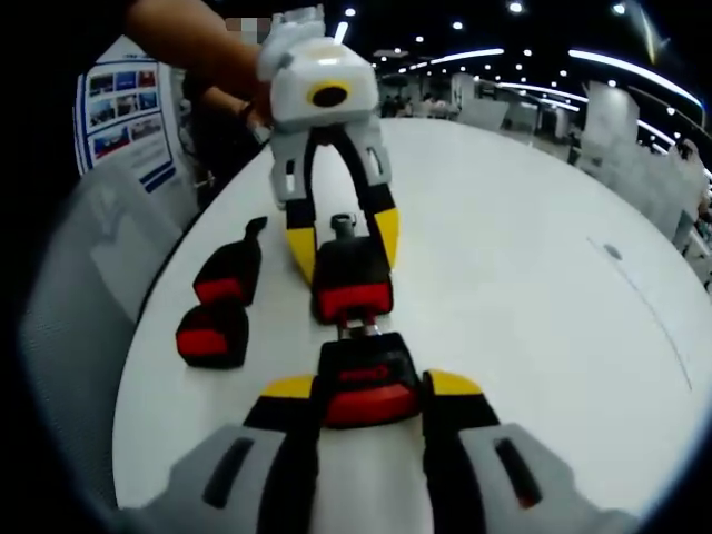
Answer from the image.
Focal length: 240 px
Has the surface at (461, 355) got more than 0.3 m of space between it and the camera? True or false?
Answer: False
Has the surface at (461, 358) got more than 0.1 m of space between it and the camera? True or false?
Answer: True
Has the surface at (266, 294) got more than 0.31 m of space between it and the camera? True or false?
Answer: False
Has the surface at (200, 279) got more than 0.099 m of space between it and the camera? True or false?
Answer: True
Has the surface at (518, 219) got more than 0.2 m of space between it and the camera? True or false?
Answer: True
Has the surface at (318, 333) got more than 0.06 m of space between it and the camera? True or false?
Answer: True
